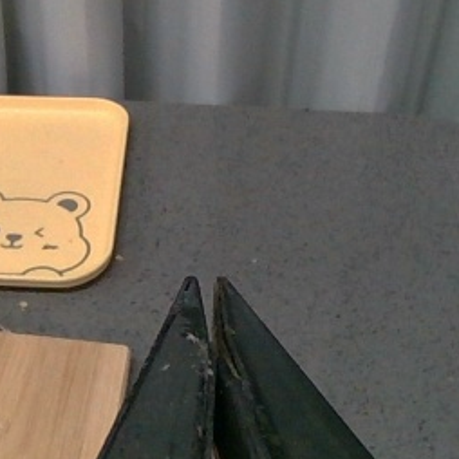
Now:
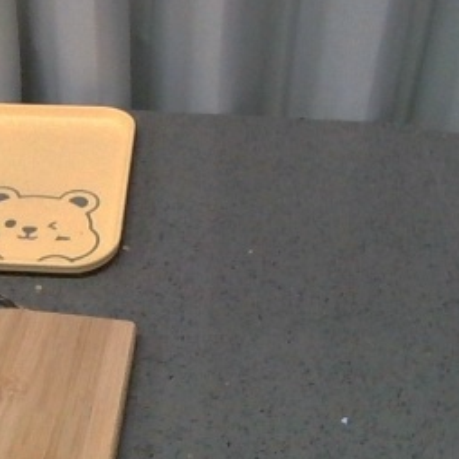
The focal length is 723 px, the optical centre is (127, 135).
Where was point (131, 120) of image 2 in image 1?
[123, 112]
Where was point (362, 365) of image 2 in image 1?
[379, 393]
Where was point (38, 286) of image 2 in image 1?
[23, 302]
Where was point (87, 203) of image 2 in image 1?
[77, 206]
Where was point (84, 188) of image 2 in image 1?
[73, 190]
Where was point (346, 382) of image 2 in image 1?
[362, 412]
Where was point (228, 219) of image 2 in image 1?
[229, 224]
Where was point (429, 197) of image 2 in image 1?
[445, 198]
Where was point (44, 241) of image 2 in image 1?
[30, 250]
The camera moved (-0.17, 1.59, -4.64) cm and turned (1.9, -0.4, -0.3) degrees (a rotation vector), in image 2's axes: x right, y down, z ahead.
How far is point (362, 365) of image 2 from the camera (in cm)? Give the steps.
Match in image 1: (379, 393)
Lens distortion: small
Without the rotation = (379, 393) rotated by (-1.9, 0.4, 0.3) degrees = (386, 422)
Shift in y = 422 - 365 = 57 px
Pixels from centre = 422 - 135 = 287 px
Depth = (focal length · move down - pixels from centre · move ahead) / shift = (723 · 1.59 - 287 · (-4.64)) / 57 = (1149.57 - (-1331.68)) / 57 = 2481.25 / 57 = 43.5 cm
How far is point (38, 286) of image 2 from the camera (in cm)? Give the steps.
Match in image 1: (23, 302)
Lens distortion: small
Without the rotation = (23, 302) rotated by (-1.9, 0.4, 0.3) degrees = (26, 327)
Shift in y = 327 - 286 = 41 px
Pixels from centre = 327 - 135 = 192 px
Depth = (focal length · move down - pixels from centre · move ahead) / shift = (723 · 1.59 - 192 · (-4.64)) / 41 = (1149.57 - (-890.88)) / 41 = 2040.45 / 41 = 49.8 cm
